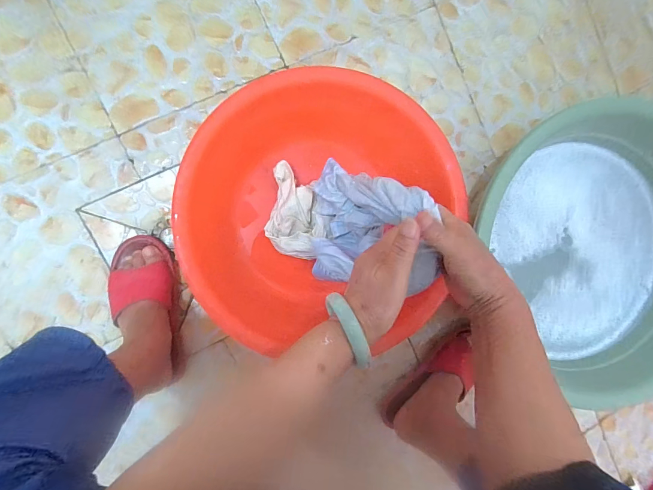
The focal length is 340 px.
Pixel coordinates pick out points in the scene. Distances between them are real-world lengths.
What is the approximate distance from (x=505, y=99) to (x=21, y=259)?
882 millimetres

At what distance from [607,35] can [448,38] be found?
33.4cm

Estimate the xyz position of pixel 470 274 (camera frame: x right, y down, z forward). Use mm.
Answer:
(139, 29, 330)

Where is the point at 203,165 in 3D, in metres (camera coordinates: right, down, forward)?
(-0.164, -0.106, 0.455)

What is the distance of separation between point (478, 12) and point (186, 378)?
0.840 meters

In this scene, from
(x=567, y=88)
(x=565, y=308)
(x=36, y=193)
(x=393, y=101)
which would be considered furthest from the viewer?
(x=567, y=88)

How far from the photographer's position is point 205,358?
595mm

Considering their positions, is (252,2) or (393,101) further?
(252,2)

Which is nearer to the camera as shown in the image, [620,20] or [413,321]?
[413,321]

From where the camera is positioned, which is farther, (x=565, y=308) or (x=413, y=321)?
(x=565, y=308)

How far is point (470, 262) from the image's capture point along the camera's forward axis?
32.8 cm

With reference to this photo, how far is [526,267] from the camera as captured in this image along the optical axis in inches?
22.65

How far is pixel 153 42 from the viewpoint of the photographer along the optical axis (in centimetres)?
55.5

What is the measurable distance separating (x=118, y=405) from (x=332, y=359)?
0.733 ft

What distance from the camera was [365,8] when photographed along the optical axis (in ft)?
1.976

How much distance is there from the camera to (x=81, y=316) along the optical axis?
1.831 ft

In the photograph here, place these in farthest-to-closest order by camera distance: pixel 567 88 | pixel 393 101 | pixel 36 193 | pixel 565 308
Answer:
pixel 567 88 > pixel 565 308 > pixel 36 193 > pixel 393 101

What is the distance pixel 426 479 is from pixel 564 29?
0.877 metres

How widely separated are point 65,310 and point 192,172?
1.100 feet

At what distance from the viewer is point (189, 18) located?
0.559 m

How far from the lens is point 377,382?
0.643 metres

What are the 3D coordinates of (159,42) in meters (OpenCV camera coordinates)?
(-0.272, -0.329, 0.556)

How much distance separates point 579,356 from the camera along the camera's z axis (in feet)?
2.021
